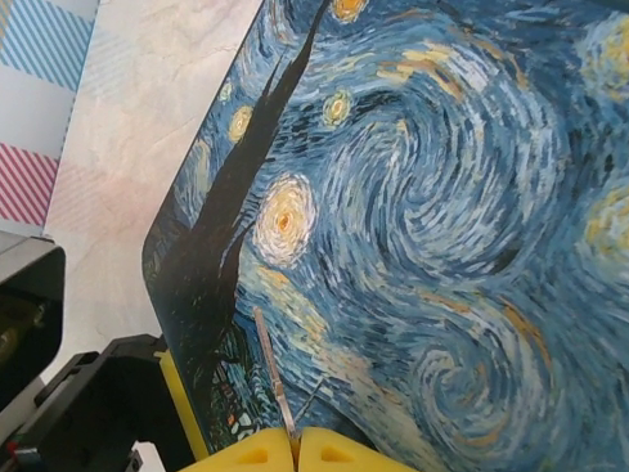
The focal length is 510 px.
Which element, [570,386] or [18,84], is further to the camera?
[18,84]

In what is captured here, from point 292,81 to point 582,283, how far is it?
8.8cm

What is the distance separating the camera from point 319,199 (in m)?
0.117

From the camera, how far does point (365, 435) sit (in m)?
0.094

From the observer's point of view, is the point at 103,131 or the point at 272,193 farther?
the point at 103,131

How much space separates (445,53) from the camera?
0.099 m

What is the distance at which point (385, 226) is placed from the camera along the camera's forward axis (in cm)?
10.1

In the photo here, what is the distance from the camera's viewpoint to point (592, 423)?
0.222 feet

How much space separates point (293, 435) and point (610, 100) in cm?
7.1

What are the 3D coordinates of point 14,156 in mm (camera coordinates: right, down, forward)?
(-363, -97, 596)

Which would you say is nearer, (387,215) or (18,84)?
(387,215)

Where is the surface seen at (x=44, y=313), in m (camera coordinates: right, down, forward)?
(-0.084, 0.024, 0.151)

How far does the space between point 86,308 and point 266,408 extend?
1.166 ft

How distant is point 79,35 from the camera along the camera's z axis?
2.046 feet

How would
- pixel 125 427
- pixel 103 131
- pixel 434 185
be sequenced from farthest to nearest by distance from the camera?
pixel 103 131, pixel 125 427, pixel 434 185

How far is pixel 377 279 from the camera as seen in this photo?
0.100m

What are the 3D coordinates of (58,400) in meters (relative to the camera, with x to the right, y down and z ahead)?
(-0.090, 0.058, 0.169)

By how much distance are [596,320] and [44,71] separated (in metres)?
0.681

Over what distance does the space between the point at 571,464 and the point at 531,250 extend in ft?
0.101

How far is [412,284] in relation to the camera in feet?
0.306

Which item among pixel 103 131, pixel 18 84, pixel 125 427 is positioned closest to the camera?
pixel 125 427

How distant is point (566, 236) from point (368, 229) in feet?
0.126

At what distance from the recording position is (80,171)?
50.5 centimetres
